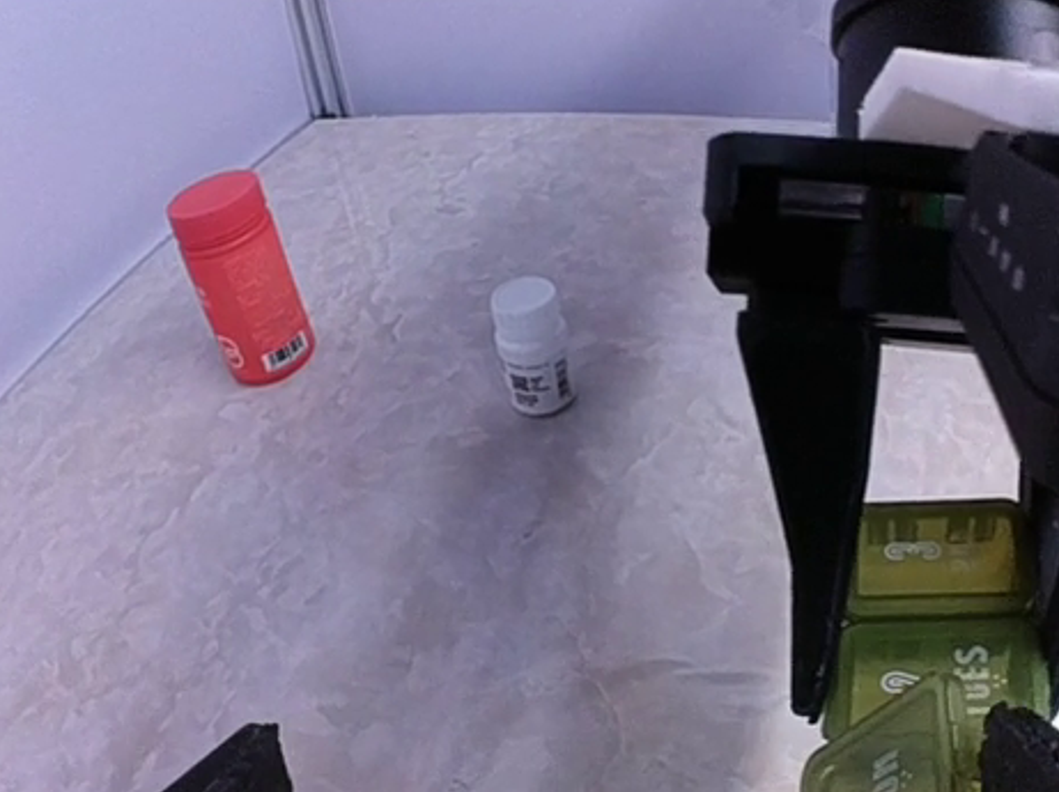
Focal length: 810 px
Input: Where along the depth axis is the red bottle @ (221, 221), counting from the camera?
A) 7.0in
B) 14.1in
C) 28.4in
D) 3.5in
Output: B) 14.1in
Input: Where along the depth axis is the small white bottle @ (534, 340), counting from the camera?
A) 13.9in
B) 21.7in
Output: A) 13.9in
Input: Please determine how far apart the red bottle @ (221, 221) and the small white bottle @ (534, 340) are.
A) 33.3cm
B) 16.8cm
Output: B) 16.8cm
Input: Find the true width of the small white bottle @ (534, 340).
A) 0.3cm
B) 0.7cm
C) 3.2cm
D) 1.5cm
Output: C) 3.2cm
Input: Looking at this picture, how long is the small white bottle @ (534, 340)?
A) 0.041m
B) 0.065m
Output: B) 0.065m
